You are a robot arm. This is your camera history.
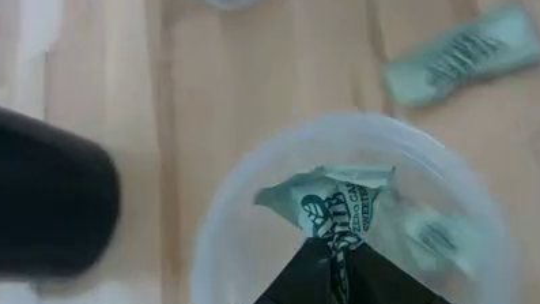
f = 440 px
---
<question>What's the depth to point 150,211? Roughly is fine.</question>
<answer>Roughly 0.25 meters.</answer>
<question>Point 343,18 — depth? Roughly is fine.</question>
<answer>Roughly 0.22 meters.</answer>
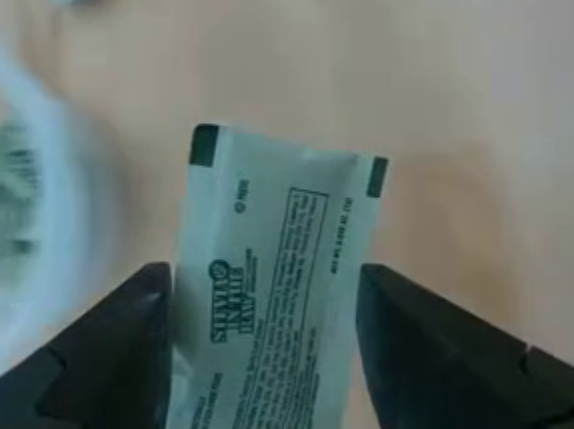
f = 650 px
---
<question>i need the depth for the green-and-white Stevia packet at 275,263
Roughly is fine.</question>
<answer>Roughly 0.10 meters.</answer>
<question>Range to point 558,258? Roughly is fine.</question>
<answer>Roughly 0.17 meters.</answer>
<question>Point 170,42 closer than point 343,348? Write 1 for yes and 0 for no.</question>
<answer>0</answer>
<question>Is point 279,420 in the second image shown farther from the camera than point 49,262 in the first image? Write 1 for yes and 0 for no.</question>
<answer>0</answer>
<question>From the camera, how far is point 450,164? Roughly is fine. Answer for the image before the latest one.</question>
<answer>Roughly 0.13 meters.</answer>
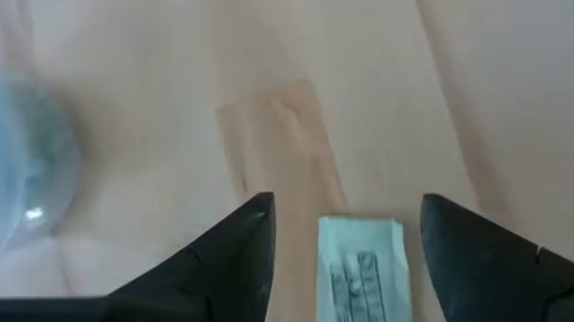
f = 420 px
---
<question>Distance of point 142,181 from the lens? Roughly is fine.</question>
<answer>Roughly 0.19 meters.</answer>
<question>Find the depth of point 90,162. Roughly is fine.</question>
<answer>Roughly 0.20 meters.</answer>
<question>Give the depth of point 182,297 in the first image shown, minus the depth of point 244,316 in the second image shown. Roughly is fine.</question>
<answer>0.12 meters.</answer>
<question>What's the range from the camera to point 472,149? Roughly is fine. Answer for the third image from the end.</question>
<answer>Roughly 0.18 meters.</answer>
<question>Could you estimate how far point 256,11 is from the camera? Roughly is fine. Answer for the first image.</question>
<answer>Roughly 0.25 meters.</answer>
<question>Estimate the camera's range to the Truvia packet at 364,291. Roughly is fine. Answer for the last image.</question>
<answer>Roughly 0.15 meters.</answer>
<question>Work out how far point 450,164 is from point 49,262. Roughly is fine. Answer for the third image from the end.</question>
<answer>Roughly 0.20 meters.</answer>
